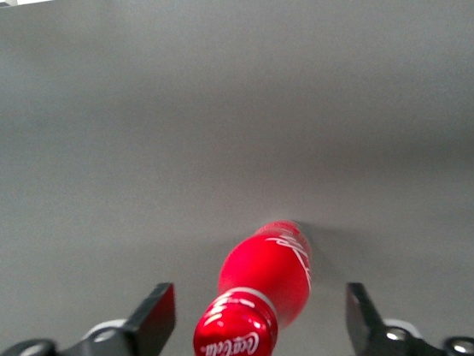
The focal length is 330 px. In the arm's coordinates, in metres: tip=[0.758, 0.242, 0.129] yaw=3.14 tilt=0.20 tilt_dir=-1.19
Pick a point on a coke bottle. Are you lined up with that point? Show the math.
Coke bottle: at (263, 283)
Spot straight below the gripper: (256, 291)
Gap right in the image ≈ 0.006 m
Gap up in the image ≈ 0.009 m
Image right, in the arm's axes = (cos(yaw), sin(yaw)) = (cos(3.14), sin(3.14)) = (-1.000, 0.002)
Image up, in the arm's axes = (-sin(yaw), cos(yaw)) = (-0.002, -1.000)
Move = gap right · image right + gap up · image up = 0.006 · (-1.000, 0.002) + 0.009 · (-0.002, -1.000) = (-0.006, -0.009) m
New position = tip + move = (0.758, 0.242) + (-0.006, -0.009) = (0.752, 0.233) m
Length of the move = √((-0.006)² + (-0.009)²) = 0.011 m
Lined up (within 0.02 m)? 0.011 < 0.02, so yes
